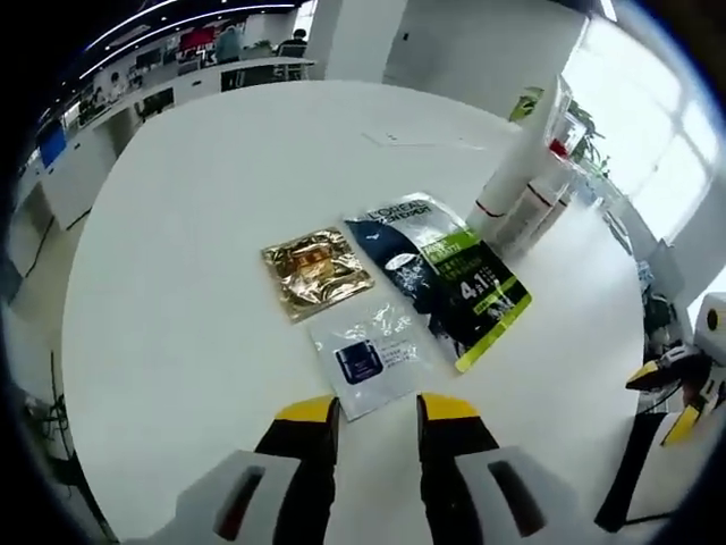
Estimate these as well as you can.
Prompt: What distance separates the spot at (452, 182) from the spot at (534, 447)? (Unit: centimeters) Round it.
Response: 31 centimeters.

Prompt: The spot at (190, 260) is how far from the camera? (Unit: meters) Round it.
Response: 0.14 meters.

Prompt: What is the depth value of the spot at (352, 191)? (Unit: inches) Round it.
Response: 9 inches.

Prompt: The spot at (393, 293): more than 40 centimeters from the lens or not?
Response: No.

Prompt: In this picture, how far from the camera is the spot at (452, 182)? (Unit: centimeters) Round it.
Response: 29 centimeters.

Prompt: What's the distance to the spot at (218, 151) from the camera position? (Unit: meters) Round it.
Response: 0.23 meters.

